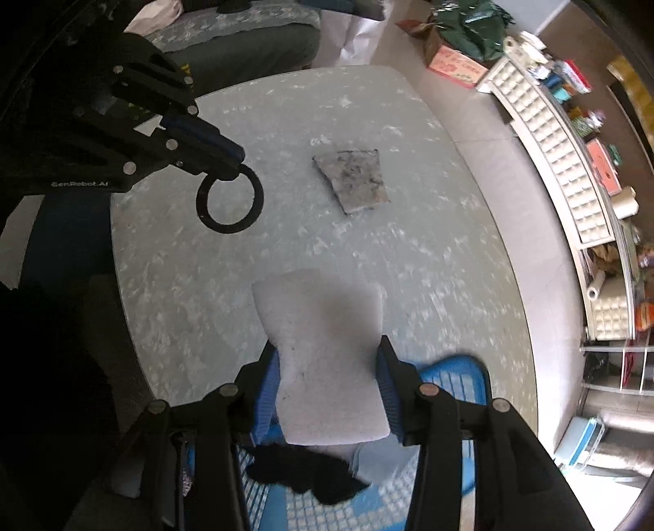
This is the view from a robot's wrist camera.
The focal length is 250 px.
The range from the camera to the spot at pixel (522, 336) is 33.4 centimeters.
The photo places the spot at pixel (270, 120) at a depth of 31.0 centimeters.
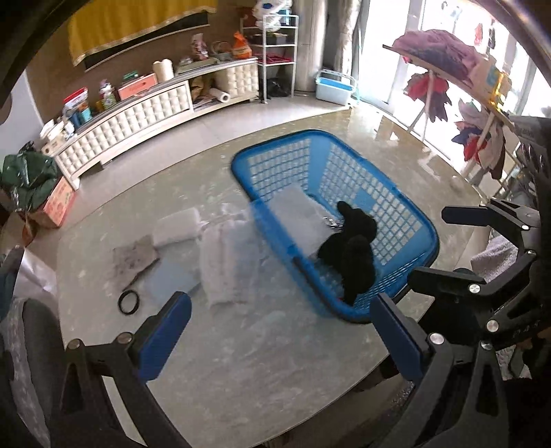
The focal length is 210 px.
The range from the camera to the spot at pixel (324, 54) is 153.7 centimeters.
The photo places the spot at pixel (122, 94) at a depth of 87.2 centimeters.
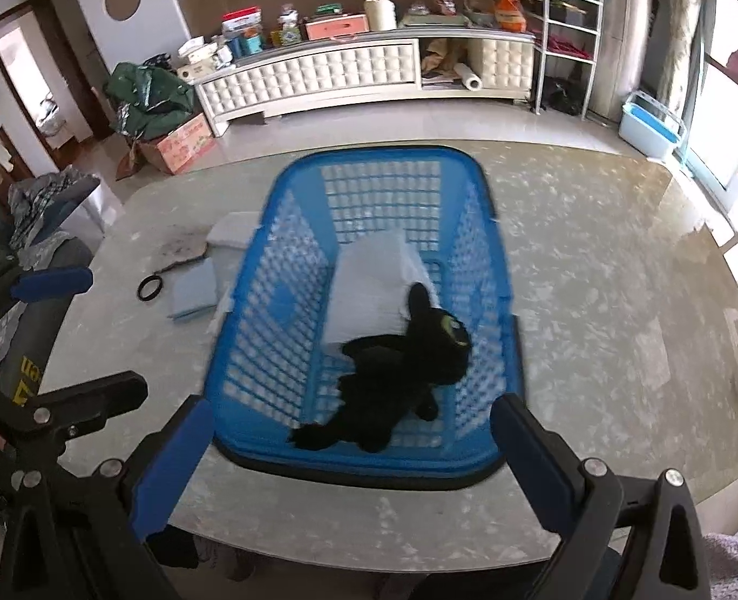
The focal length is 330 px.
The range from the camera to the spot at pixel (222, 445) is 15.2 centimeters.
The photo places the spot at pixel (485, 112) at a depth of 138.3 centimeters.
